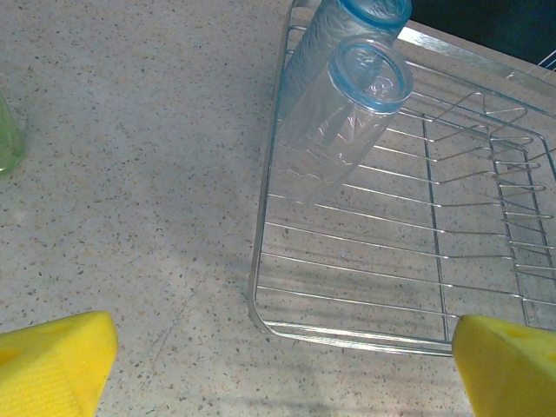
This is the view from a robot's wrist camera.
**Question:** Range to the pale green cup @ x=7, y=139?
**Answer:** About 25.5 centimetres

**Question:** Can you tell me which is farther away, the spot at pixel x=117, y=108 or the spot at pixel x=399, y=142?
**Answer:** The spot at pixel x=399, y=142

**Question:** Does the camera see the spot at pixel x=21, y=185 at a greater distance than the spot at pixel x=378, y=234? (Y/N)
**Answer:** N

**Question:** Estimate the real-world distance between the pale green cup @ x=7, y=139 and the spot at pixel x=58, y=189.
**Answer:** About 5.5 centimetres

